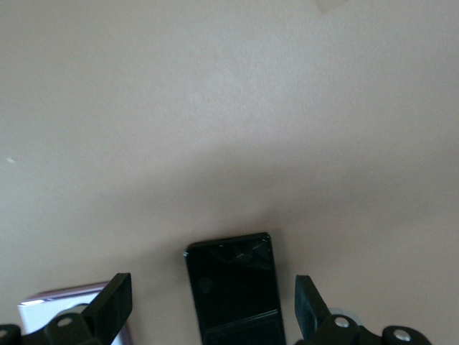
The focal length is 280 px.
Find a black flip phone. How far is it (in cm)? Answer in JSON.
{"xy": [232, 271], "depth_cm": 22.5}
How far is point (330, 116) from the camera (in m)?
0.217
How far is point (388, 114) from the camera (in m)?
0.216
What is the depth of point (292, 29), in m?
0.208
